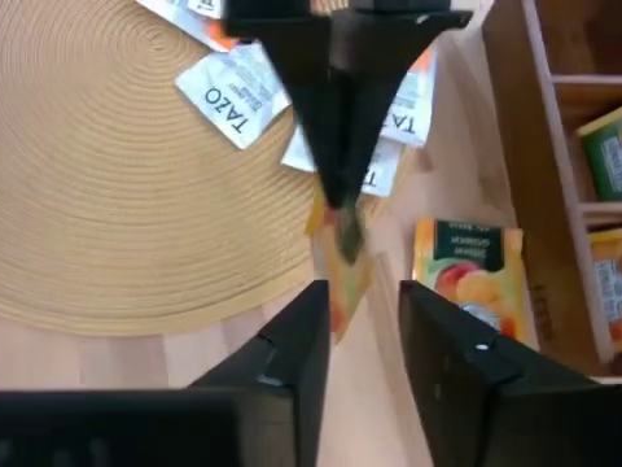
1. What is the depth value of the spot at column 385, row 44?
0.120 m
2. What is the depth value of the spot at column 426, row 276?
0.240 m
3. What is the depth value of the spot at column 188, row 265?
0.239 m
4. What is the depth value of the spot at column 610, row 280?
0.215 m
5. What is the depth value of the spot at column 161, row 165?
0.256 m
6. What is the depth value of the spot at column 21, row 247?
0.239 m
